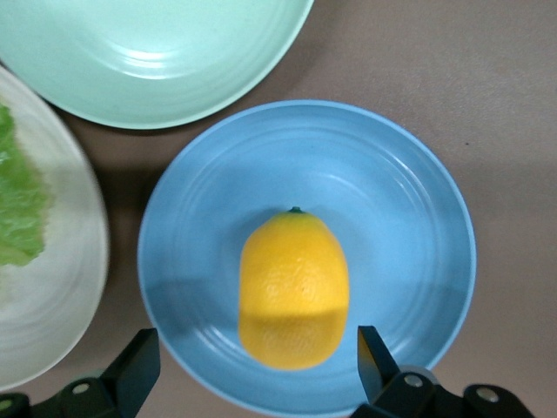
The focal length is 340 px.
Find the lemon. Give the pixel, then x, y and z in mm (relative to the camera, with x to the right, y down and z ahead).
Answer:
(295,290), at (7, 39, 165)

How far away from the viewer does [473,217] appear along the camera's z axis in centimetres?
21.4

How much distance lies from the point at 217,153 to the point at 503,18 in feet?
0.59

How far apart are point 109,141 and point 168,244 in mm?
77

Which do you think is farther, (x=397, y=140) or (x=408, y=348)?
(x=408, y=348)

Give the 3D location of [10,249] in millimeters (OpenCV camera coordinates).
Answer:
(-174, 25, 215)

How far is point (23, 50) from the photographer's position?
0.18 m

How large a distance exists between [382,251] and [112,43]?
0.20 meters

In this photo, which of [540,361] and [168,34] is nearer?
[168,34]

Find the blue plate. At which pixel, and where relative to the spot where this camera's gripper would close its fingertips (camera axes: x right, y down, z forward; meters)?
[409, 210], offset (0.088, -0.060, 0.037)

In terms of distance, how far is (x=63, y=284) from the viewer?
222 mm

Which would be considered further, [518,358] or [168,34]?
[518,358]

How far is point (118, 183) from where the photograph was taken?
0.22m

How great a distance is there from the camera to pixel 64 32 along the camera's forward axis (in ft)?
0.63

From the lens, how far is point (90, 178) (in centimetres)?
19.7

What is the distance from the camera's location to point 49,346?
0.725ft

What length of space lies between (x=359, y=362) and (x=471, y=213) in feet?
0.41

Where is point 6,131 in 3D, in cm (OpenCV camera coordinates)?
(-16.2, -4.7, 19.7)

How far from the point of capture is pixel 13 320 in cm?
23.2
